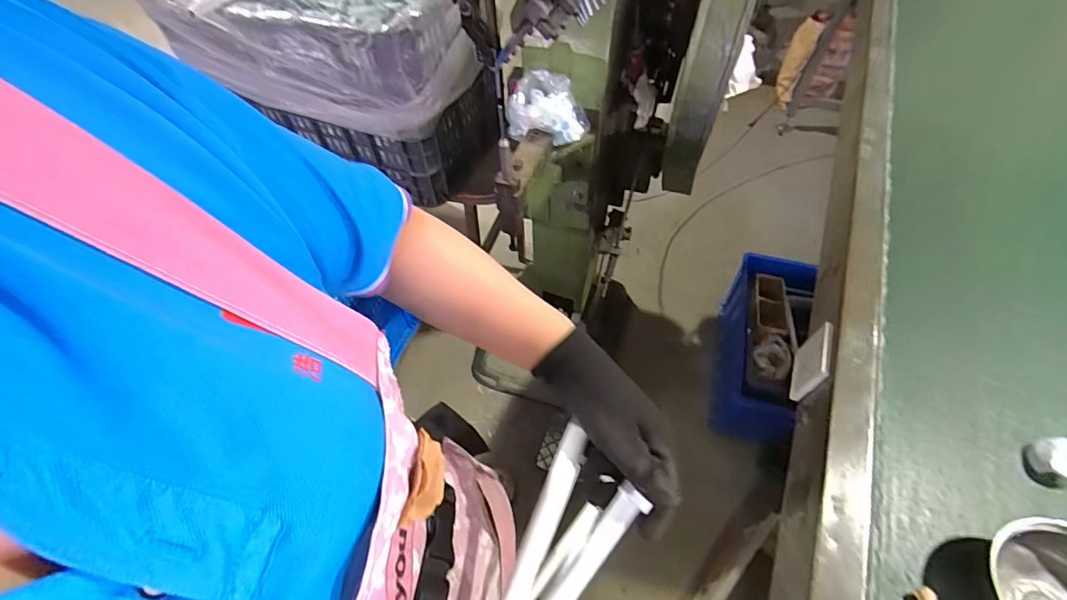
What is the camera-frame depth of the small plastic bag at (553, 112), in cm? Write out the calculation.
Edges: (505, 116), (587, 116)
Physical size parallel to the image plane ≈ 14.8 cm
Apparent size = 587 − 505 = 82 px
Focal length ≈ 450 px
Depth = focal length × physical size / apparent size = 450 × 14.8 / 82 = 81.2 cm
